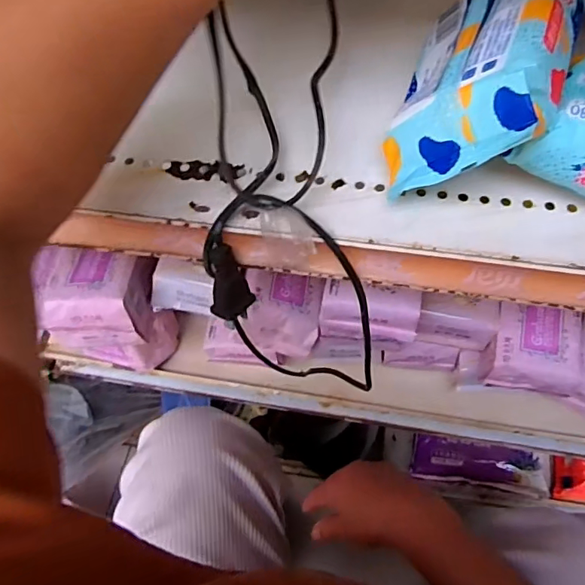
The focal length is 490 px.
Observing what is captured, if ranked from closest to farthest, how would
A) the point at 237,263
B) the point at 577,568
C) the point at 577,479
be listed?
1. the point at 237,263
2. the point at 577,568
3. the point at 577,479

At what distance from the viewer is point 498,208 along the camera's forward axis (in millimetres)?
274

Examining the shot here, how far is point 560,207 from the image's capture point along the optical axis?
0.268 meters

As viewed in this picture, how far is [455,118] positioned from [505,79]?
0.096 feet

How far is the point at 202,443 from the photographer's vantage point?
20.00 inches

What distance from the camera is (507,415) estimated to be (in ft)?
1.571

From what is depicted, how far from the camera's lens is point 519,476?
69.7 cm

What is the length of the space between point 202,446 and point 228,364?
89mm

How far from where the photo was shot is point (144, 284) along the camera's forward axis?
1.627 feet

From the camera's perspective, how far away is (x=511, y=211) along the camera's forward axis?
272 millimetres

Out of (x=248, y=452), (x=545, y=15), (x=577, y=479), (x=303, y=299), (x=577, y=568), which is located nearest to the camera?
(x=545, y=15)

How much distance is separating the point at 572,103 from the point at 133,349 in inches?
18.62

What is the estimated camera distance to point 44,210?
0.225m

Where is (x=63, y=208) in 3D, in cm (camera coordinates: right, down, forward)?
(-10.0, -3.7, 23.8)

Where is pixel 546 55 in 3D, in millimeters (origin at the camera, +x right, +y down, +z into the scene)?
(119, -112, 217)

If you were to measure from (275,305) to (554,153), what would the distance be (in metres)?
0.281

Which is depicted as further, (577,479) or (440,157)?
(577,479)

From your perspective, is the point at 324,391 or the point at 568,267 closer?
the point at 568,267

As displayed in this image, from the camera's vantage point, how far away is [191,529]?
0.484 metres

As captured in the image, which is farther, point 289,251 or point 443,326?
point 443,326

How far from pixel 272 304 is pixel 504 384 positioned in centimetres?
22.4

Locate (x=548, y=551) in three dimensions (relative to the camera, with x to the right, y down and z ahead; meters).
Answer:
(0.209, 0.212, 0.374)

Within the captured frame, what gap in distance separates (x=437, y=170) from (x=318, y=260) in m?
0.087
